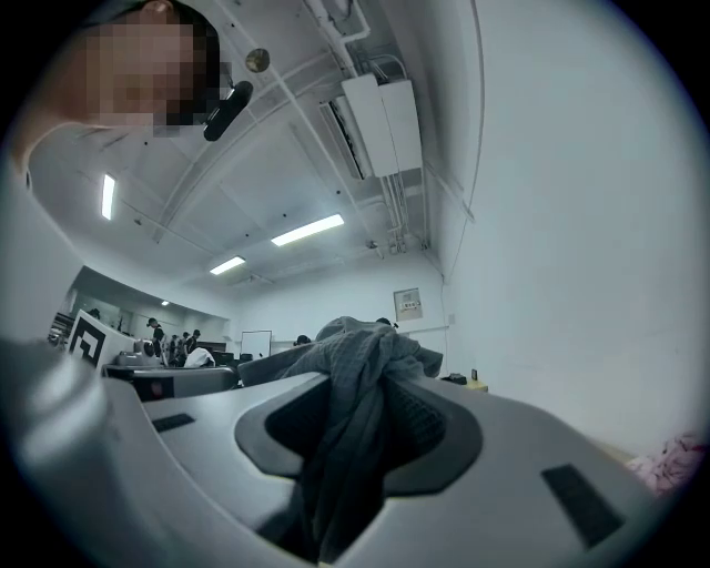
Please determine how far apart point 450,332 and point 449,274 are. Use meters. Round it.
0.9 m

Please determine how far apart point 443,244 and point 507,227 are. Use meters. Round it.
1.7 m

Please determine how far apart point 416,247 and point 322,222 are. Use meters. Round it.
1.9 m

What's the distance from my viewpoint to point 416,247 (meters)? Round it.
Roughly 3.2 m.

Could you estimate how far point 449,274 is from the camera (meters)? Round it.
Roughly 2.3 m from the viewpoint.

